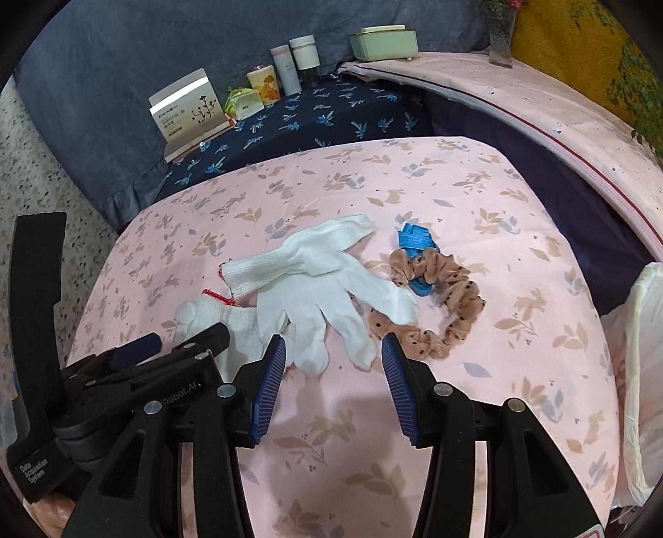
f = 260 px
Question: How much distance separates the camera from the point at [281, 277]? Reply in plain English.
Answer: The point at [281, 277] appears at a camera distance of 0.191 m.

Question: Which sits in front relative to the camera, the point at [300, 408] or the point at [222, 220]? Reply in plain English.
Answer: Of the point at [300, 408] and the point at [222, 220], the lower depth value goes to the point at [300, 408].

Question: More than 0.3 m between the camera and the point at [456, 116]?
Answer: Yes.

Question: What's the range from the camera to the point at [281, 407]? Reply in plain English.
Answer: From the lens, the point at [281, 407] is about 0.152 m away.

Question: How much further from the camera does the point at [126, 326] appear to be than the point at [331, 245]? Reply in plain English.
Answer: In this image, the point at [126, 326] is behind the point at [331, 245] by roughly 0.043 m.

